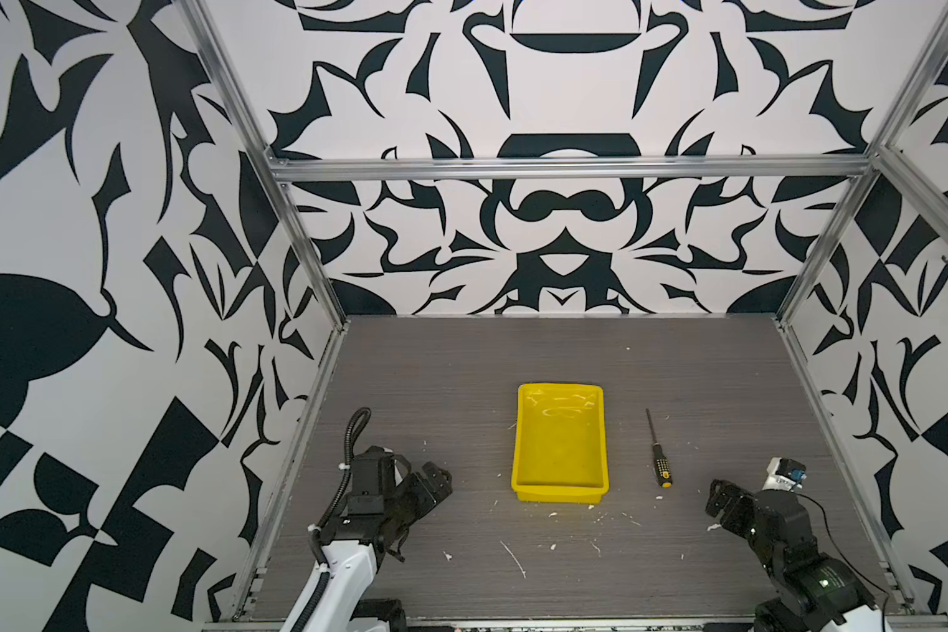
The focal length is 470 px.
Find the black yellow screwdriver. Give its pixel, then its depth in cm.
(663, 469), 93.4 cm
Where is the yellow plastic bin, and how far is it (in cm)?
(559, 426), 102.1 cm
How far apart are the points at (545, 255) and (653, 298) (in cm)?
31.4
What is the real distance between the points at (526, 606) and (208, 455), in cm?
60.0
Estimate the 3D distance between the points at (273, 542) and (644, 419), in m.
0.779
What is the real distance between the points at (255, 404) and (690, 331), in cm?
103.5
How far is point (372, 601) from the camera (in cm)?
68.6
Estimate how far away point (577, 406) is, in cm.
105.8
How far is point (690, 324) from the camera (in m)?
1.265
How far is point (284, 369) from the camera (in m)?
1.020
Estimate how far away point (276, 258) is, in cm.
104.9
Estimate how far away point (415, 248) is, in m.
1.128
